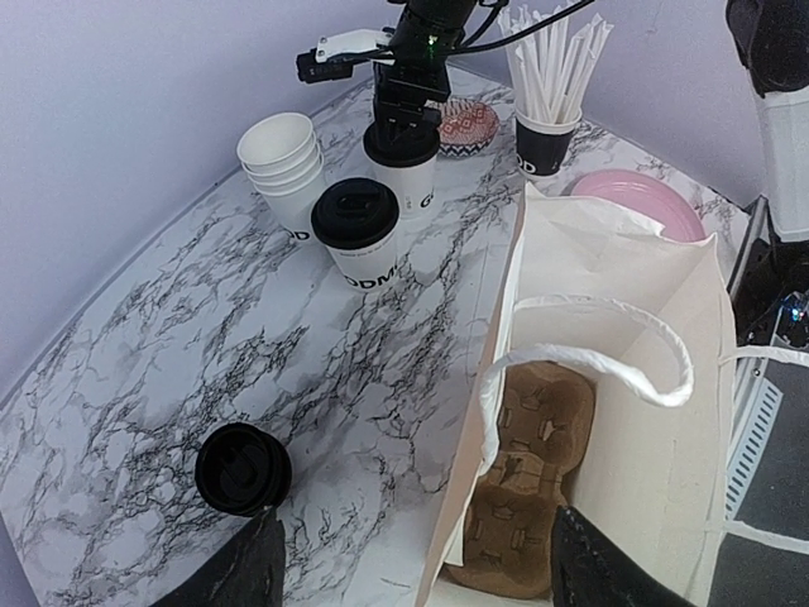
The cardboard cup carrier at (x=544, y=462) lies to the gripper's right.
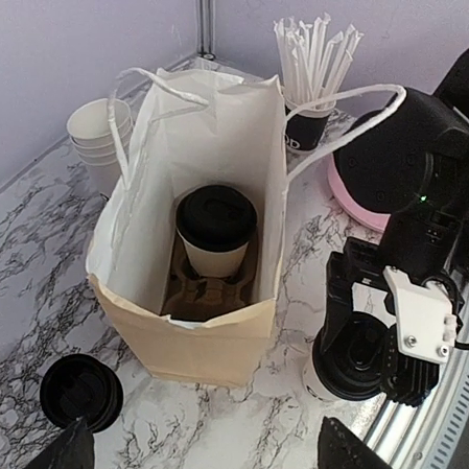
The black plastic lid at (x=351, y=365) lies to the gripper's right.
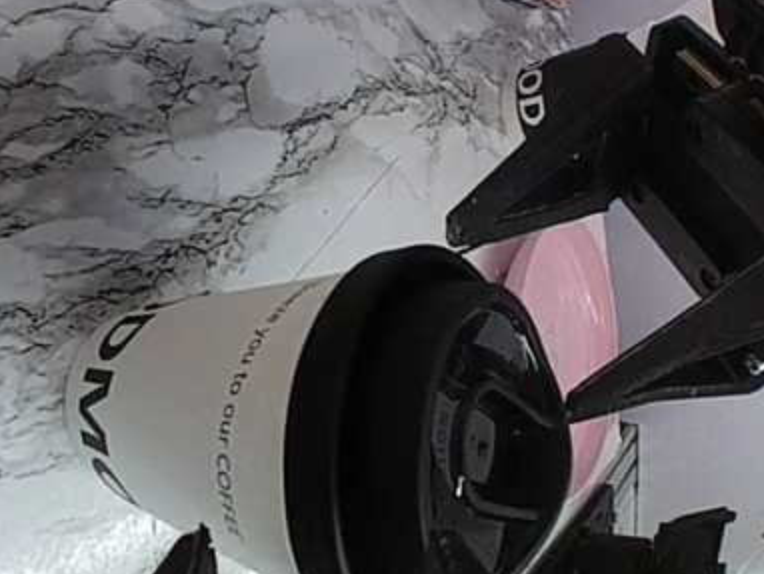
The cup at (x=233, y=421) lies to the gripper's left.
